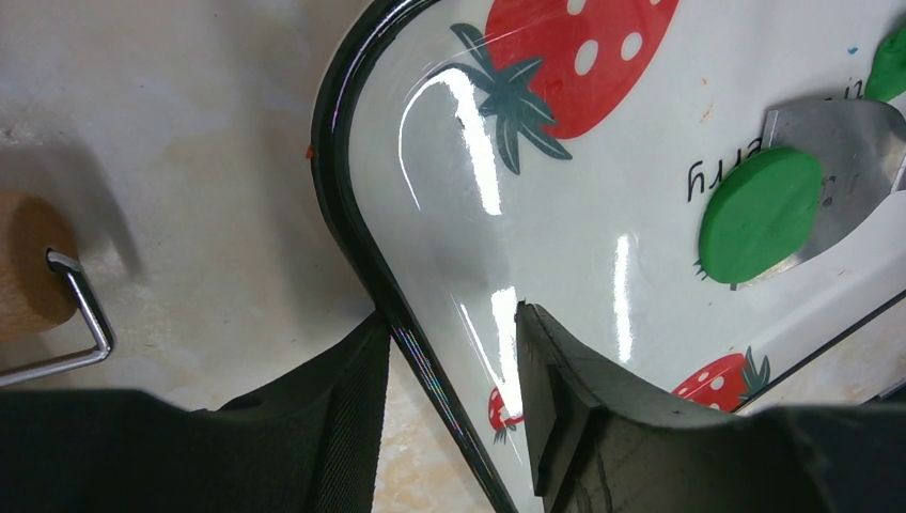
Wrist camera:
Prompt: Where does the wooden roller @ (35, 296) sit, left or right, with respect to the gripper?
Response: Left.

